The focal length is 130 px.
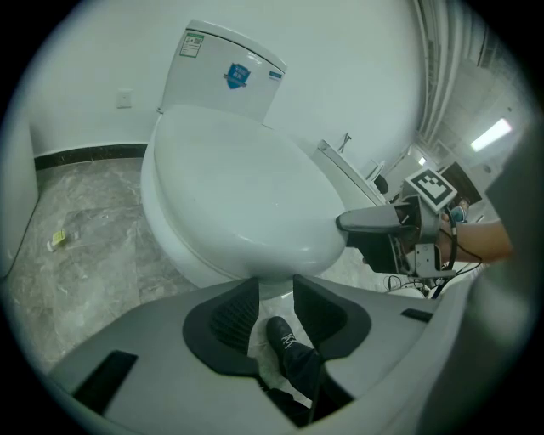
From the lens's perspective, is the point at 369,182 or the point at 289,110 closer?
the point at 289,110

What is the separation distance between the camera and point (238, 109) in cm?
32.2

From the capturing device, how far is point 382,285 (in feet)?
3.048

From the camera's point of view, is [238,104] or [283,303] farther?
[283,303]

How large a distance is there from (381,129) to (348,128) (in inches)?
34.02

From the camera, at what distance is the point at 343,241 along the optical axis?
0.506 feet

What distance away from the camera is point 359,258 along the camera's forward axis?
1.011 m

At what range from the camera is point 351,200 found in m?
0.738

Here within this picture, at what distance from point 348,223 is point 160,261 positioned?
0.539 meters

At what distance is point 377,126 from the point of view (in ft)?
4.174

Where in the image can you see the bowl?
(191, 254)

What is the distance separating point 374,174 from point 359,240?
5.812 feet

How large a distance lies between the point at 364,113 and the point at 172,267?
1.993 metres

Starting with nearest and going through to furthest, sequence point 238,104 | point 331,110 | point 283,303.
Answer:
point 238,104, point 283,303, point 331,110

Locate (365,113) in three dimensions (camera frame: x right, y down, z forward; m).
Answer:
(1.030, -1.161, 1.020)

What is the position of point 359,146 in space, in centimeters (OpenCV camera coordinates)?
(121.3, -100.4, 150.0)

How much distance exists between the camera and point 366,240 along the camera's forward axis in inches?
7.45

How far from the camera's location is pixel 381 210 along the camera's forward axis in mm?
132
